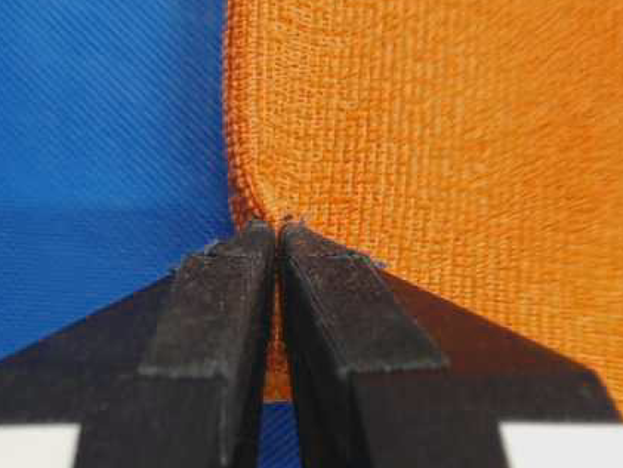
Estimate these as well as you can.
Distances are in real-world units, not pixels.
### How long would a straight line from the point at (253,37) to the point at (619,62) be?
roughly 2.7in

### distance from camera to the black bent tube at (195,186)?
not visible

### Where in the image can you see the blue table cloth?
(0,119)

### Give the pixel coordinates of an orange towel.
(475,88)

